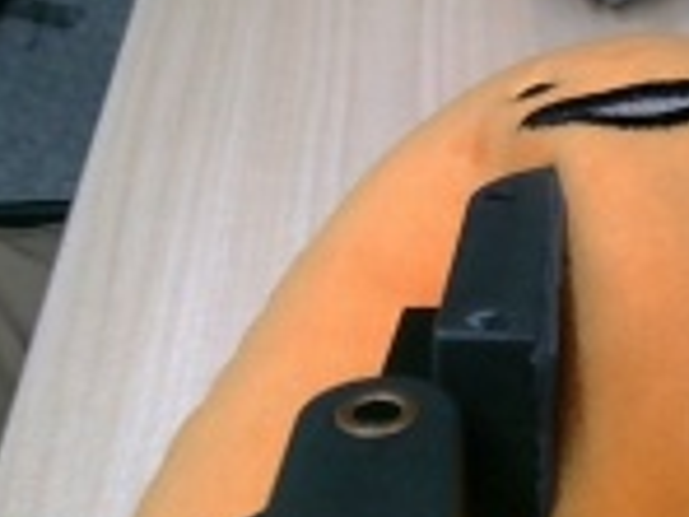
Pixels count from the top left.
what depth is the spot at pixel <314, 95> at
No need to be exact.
26 centimeters, roughly.
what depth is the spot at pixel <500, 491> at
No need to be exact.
8 centimeters, roughly.
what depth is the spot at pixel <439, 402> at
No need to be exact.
7 centimeters, roughly.
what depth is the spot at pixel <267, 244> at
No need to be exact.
23 centimeters, roughly.
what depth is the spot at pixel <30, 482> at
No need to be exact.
21 centimeters, roughly.
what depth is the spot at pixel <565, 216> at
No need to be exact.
10 centimeters, roughly.
